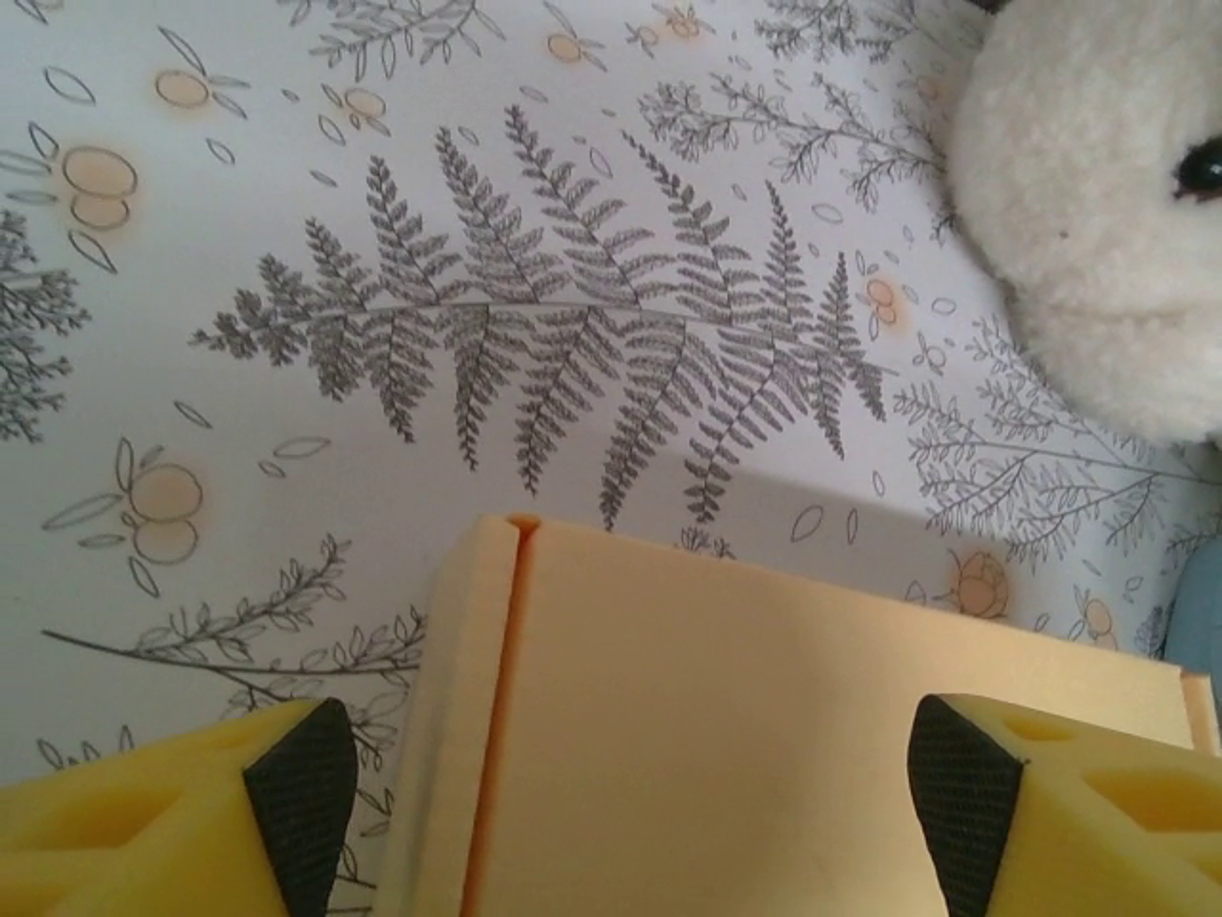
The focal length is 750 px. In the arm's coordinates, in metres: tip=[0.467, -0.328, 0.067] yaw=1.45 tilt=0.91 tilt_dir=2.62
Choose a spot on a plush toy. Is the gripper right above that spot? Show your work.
Plush toy: at (1083, 153)
Going straight down, the gripper lands at: (619, 732)
Offset right in the picture ~ 0.127 m
Offset up in the picture ~ 0.135 m
Picture right, in the arm's axes = (cos(yaw), sin(yaw)) = (cos(1.45), sin(1.45)) = (0.121, 0.993)
Picture up, in the arm's axes = (-sin(yaw), cos(yaw)) = (-0.993, 0.121)
Move = offset right * picture right + offset up * picture up = 0.127 * (0.121, 0.993) + 0.135 * (-0.993, 0.121) = (-0.119, 0.142) m
Goal = tip + move = (0.467, -0.328) + (-0.119, 0.142) = (0.348, -0.186) m
Length of the move = sqrt((-0.119)**2 + 0.142**2) = 0.185 m
Lined up (within 0.02 m)? 0.185 >= 0.02, so no
